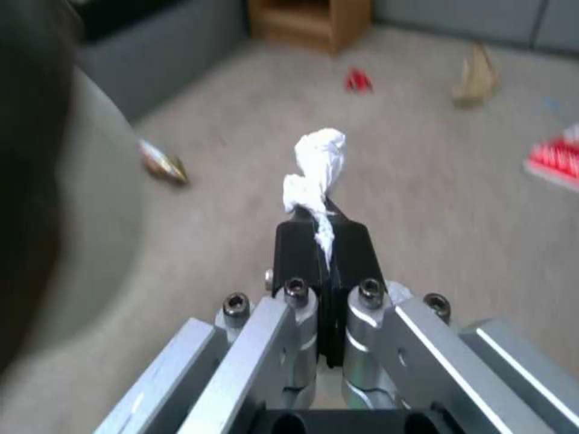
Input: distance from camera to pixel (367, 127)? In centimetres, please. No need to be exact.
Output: 81 cm
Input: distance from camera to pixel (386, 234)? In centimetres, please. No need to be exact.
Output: 57 cm
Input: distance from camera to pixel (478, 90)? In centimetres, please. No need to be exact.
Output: 86 cm
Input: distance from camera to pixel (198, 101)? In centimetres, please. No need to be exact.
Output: 98 cm
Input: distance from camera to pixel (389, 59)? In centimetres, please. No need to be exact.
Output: 106 cm
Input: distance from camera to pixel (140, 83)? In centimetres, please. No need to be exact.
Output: 92 cm
